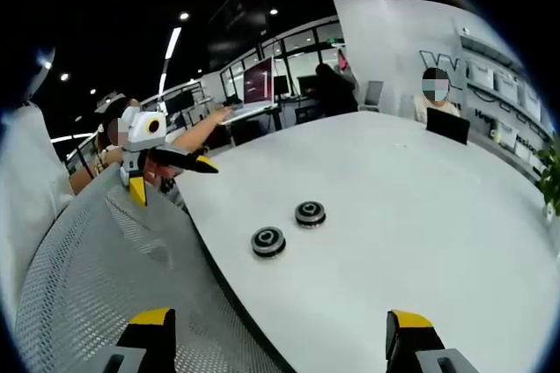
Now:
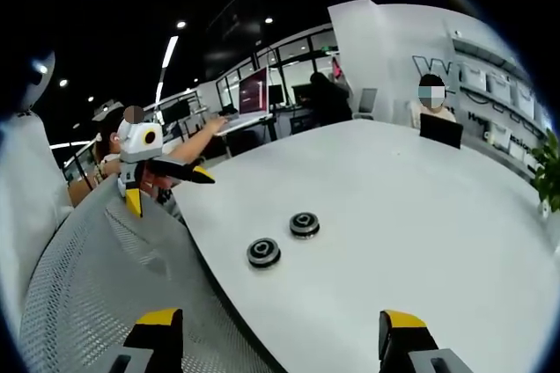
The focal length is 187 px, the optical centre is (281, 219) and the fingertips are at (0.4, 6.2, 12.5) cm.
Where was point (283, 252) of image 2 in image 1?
[288, 241]
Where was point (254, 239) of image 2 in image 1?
[258, 228]
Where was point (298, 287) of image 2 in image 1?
[303, 278]
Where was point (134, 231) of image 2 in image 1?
[136, 219]
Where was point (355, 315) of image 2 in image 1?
[360, 310]
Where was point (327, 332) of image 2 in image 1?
[333, 327]
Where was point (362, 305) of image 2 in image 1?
[367, 301]
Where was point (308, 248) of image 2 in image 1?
[314, 238]
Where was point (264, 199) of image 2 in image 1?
[269, 187]
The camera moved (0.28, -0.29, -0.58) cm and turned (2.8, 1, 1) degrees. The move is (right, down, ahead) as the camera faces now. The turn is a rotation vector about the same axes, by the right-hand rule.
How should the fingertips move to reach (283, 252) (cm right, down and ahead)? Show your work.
In image 1: (288, 241)
Lens distortion: small
Corrected for the turn = (288, 241) rotated by (-2.8, -1, -1) degrees = (285, 250)
Shift in x = 285 - 283 = 2 px, too small to triangulate
Estimated depth ≈ 25.2 cm
Right of the camera = (x - centre x) * depth / focal length = (283 - 281) * 25.2 / 187 = 0.3 cm
Down from the camera = (y - centre y) * depth / focal length = (252 - 219) * 25.2 / 187 = 4.4 cm
Offset = (right, down, depth) - fingertips = (0.3, 4.4, 25.2) - (0.4, 6.2, 12.5) = (-0.1, -1.8, 12.7) cm
Is that point where the fingertips would close? no
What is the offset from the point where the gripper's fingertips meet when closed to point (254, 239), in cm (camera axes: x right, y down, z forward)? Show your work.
In image 1: (258, 228)
Lens distortion: small
Corrected for the turn = (258, 228) rotated by (-2.8, -1, -1) degrees = (255, 238)
Shift in x = 255 - 254 = 1 px, too small to triangulate
Estimated depth ≈ 28.2 cm
Right of the camera ≈ -4.3 cm
Down from the camera ≈ 3.1 cm
Offset = (right, down, depth) - fingertips = (-4.3, 3.1, 28.2) - (0.4, 6.2, 12.5) = (-4.7, -3.1, 15.7) cm
Is that point where the fingertips would close? no
